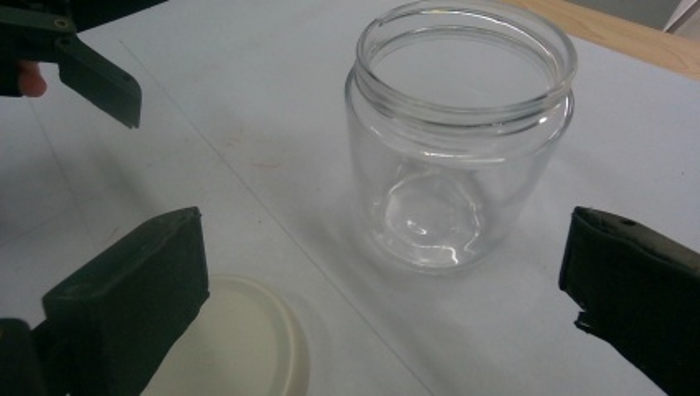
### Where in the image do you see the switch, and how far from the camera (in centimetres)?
Not found

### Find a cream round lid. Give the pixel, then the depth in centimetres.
(240, 342), 15.4 cm

